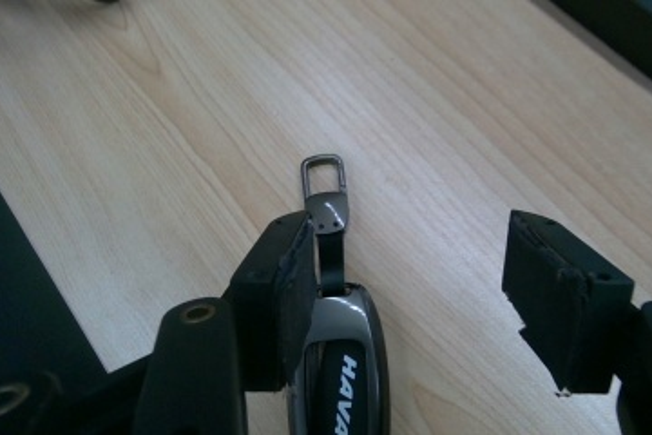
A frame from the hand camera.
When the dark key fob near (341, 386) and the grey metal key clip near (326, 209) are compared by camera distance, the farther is the grey metal key clip.
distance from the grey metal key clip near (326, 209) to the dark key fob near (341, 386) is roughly 8 cm
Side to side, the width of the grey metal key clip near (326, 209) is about 2 cm.
